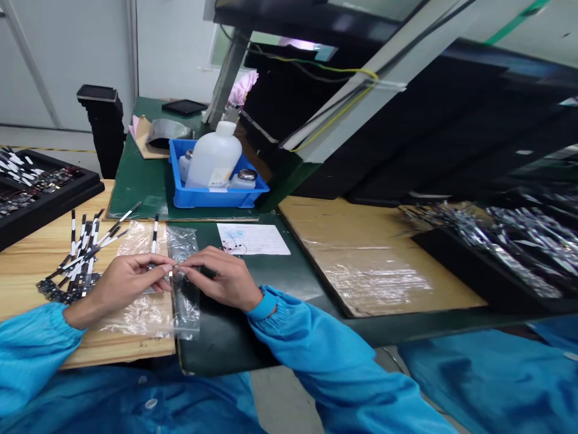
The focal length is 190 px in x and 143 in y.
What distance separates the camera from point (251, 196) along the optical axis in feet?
1.515

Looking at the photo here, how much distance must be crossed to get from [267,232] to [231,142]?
279mm

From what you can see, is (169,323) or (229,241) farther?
(229,241)

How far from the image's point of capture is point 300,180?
1.498 ft

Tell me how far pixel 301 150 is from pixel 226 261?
29.4 centimetres

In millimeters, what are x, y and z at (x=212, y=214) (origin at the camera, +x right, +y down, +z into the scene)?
(-156, -7, 424)

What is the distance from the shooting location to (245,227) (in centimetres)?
46.7

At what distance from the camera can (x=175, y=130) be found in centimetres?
61.5

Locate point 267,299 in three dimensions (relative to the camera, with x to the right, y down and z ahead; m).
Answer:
(-0.027, 0.155, 0.300)

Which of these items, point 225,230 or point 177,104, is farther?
point 177,104

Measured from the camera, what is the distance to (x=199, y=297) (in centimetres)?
28.8

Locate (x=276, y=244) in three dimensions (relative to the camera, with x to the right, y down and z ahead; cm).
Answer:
(-2.4, 8.3, 48.1)

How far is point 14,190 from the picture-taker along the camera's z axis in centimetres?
16.3

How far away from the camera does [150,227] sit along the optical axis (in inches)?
12.81

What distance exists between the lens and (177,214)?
1.239 ft

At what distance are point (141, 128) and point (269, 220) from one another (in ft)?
1.986

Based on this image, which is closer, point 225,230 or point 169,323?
point 169,323

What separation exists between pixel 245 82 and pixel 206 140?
1.276m

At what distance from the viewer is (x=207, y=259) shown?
254 mm

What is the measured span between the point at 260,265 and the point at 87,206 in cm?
41.7

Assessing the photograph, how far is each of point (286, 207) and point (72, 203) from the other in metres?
0.532
